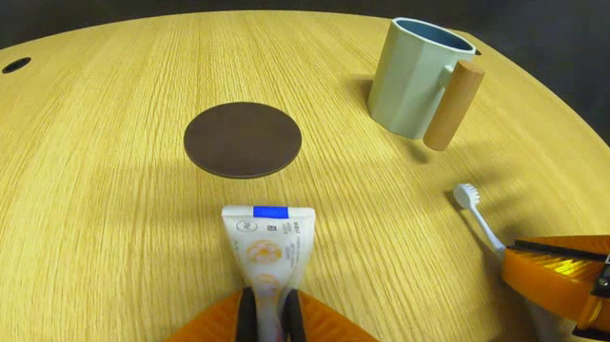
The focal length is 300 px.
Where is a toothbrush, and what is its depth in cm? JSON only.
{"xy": [465, 192], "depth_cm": 19.4}
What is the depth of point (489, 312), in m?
0.142
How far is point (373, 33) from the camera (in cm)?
45.1
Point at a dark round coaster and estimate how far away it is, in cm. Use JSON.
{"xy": [242, 135], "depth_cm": 24.4}
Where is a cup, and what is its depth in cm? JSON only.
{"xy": [427, 76], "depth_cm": 20.5}
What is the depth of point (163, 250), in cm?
17.4
